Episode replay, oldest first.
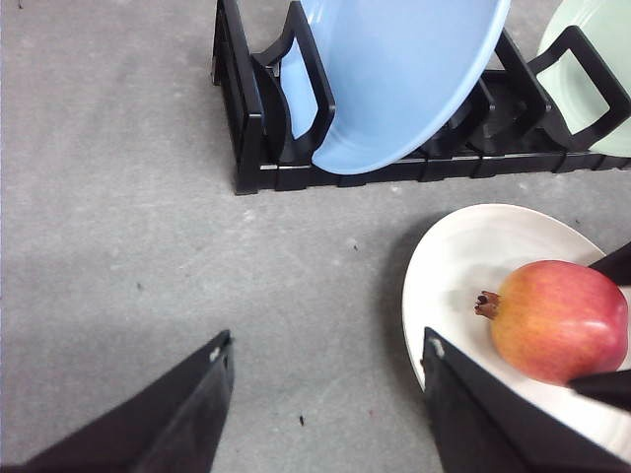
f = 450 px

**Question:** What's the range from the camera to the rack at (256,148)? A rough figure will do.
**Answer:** 11 in

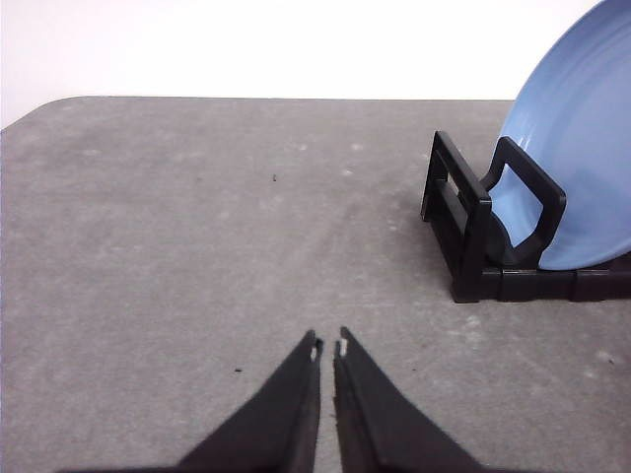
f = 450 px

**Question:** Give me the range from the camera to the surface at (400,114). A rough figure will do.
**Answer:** 25 in

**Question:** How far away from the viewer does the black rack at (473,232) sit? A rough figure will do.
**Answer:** 11 in

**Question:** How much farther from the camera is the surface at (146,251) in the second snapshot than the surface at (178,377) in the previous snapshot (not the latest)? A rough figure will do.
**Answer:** 10 in

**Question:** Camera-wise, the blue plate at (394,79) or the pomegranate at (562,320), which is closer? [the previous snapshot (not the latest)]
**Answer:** the pomegranate

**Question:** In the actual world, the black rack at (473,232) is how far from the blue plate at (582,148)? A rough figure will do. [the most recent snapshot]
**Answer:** 6 in

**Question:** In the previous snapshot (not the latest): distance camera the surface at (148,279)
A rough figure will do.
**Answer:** 11 in

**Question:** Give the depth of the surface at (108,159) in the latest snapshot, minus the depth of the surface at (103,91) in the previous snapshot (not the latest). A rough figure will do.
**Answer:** 6 in

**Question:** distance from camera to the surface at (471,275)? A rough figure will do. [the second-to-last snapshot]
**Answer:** 13 in

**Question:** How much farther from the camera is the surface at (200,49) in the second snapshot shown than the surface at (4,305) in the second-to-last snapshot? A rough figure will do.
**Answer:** 16 in

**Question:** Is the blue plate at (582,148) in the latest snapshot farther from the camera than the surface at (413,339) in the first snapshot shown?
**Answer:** yes

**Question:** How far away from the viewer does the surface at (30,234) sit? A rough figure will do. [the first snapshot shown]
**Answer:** 11 in

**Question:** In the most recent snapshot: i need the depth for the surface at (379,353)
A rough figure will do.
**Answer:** 11 in

